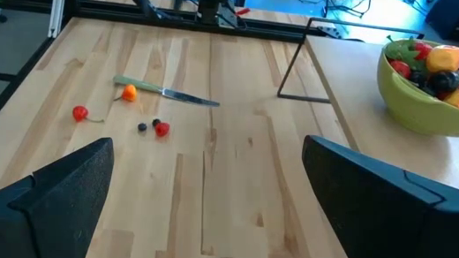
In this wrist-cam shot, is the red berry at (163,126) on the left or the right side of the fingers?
Confirmed: left.
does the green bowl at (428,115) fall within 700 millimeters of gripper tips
Yep
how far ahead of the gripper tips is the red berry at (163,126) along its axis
Looks like 35.3 centimeters.
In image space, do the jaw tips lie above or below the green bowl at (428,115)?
In the image, the jaw tips are below the green bowl at (428,115).
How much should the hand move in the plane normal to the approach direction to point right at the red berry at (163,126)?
The alignment correction needed for the red berry at (163,126) in gripper coordinates is 5.3 centimeters left and 15.3 centimeters down.
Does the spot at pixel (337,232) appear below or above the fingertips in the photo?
The spot at pixel (337,232) appears below the fingertips in the photo.
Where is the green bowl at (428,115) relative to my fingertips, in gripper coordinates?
Shift 24.2 centimeters right, 6.0 centimeters down and 18.1 centimeters forward.
